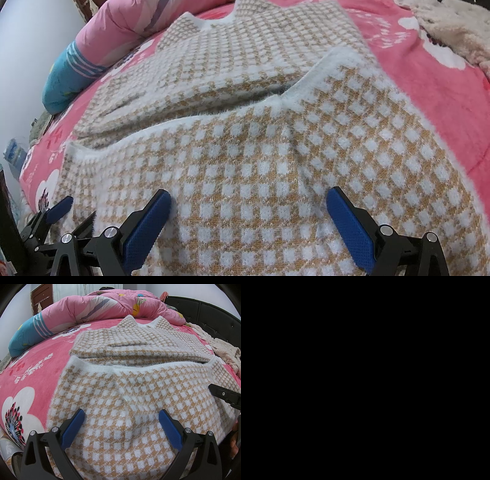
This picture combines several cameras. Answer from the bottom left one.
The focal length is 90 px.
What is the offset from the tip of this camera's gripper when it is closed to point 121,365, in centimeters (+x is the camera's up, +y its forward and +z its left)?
(6.6, 1.2, -0.2)

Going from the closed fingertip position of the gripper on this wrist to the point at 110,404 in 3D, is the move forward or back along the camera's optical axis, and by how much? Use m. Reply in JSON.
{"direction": "back", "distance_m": 0.024}

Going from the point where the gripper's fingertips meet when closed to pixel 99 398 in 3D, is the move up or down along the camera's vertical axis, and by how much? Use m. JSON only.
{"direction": "up", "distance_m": 0.019}

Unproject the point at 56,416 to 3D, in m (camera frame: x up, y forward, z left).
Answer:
(-0.035, 0.081, 0.071)

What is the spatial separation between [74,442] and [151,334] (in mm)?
259

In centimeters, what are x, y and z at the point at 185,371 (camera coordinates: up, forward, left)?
(2.1, 11.9, -10.1)

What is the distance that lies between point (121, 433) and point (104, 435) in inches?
0.67

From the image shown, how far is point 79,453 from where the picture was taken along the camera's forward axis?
7.0 cm

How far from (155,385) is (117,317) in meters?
0.655

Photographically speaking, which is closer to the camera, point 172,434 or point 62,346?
point 172,434

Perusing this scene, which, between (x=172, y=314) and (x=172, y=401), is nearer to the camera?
(x=172, y=401)

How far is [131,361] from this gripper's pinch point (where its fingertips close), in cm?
7.8

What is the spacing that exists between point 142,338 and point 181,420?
7.29 inches

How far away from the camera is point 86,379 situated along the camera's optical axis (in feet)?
0.381

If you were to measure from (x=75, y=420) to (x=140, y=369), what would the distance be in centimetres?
10.5

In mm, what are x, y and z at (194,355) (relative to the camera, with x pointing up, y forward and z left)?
(63, 145, -159)

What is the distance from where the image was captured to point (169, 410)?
9.3cm

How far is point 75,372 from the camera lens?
11.4cm

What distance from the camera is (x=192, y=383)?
0.106 meters

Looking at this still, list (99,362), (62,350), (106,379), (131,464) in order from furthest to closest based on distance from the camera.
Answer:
1. (62,350)
2. (99,362)
3. (106,379)
4. (131,464)

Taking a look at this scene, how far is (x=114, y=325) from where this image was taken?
1.330 ft

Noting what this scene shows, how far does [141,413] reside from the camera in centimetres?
9.6

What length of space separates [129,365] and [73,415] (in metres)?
0.111

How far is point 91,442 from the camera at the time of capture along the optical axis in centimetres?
7.8

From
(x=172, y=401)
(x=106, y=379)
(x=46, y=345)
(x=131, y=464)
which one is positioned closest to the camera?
(x=131, y=464)

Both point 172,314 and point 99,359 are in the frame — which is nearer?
point 99,359

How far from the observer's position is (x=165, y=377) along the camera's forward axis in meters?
0.116
